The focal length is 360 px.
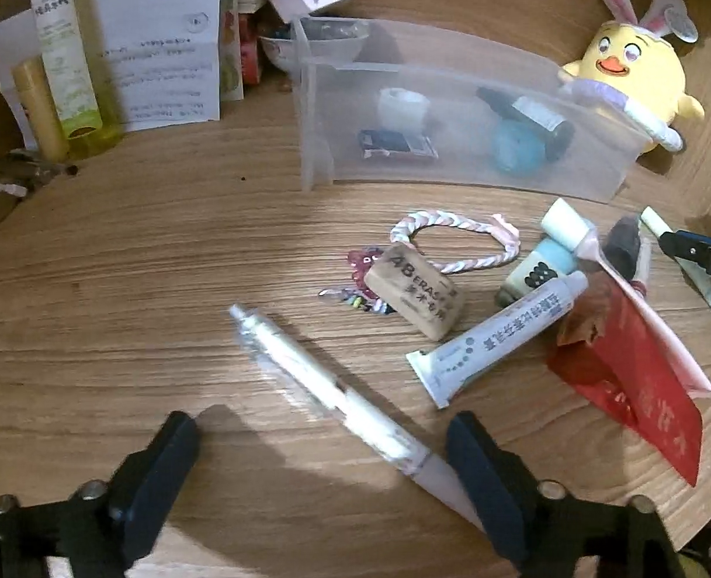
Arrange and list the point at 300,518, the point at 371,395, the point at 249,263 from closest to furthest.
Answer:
the point at 300,518
the point at 371,395
the point at 249,263

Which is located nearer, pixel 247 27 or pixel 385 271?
pixel 385 271

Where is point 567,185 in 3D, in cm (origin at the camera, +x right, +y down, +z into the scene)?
(15.8, -7.9, 22.6)

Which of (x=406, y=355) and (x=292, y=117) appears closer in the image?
(x=406, y=355)

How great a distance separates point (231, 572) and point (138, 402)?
72mm

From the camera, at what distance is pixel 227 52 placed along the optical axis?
245 mm

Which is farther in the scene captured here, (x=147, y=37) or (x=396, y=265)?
(x=147, y=37)

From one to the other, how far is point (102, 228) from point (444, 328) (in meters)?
0.191

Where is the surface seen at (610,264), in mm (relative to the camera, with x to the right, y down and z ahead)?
(135, -16, 154)

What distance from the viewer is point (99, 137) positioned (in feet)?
0.700

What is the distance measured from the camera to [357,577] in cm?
8.6

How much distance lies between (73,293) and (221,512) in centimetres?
13.1

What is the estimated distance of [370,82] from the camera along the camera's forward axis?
0.151 meters

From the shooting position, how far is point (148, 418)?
110 millimetres

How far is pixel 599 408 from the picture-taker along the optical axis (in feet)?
0.430

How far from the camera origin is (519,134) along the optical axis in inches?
7.37

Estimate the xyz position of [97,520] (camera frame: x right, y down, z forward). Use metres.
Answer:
(-0.053, 0.048, 0.049)

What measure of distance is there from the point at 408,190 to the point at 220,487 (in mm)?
182

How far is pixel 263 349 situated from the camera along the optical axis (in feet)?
0.431

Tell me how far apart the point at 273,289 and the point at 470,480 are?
4.30 inches

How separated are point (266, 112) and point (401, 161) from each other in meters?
0.139

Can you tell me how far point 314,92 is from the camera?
150mm

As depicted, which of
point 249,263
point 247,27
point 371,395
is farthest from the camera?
point 247,27
